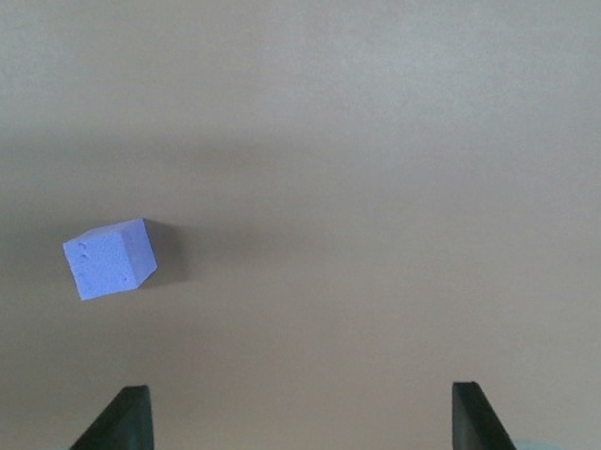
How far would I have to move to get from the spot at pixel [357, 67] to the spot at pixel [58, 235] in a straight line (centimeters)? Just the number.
37.1
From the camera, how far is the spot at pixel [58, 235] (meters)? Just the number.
0.579
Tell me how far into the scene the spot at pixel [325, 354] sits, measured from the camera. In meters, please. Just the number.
0.600
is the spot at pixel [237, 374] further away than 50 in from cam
No
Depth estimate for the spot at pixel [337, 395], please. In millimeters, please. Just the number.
612
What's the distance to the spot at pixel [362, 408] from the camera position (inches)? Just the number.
24.2
